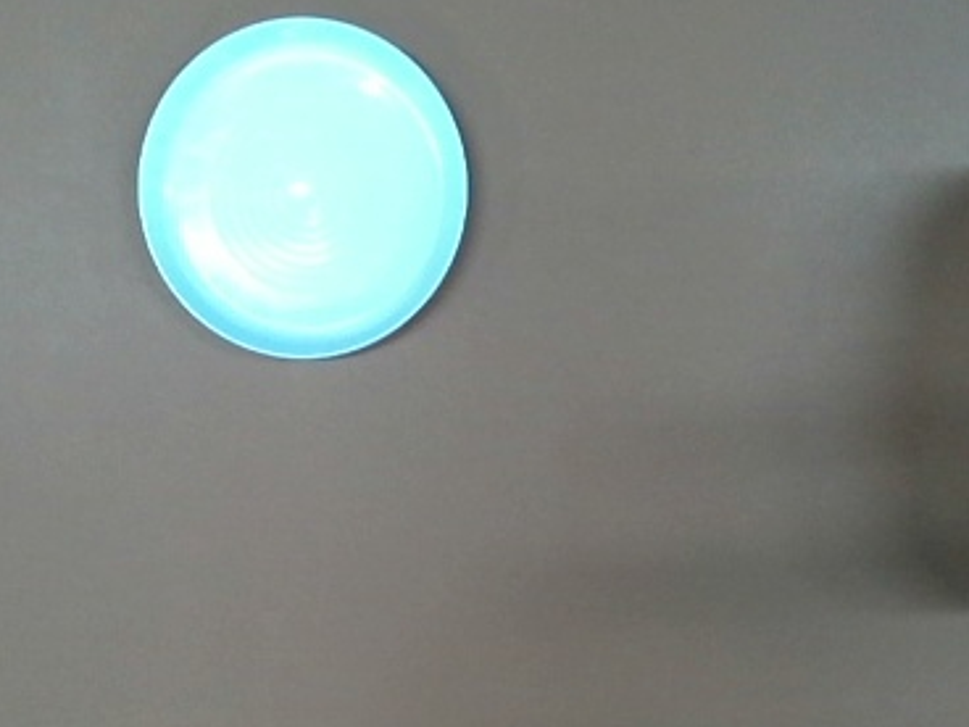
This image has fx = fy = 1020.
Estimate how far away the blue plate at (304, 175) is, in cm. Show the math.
Real size ≈ 18.4 cm
Opposite edges: (302, 19), (302, 356)
Size in pixels = 356 - 19 = 337 px
Distance from the camera = focal length × real size / size in pixels = 1020 × 18.4 / 337 = 55.7 cm
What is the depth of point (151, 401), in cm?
60.8
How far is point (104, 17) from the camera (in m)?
0.57
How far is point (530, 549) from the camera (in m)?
0.61
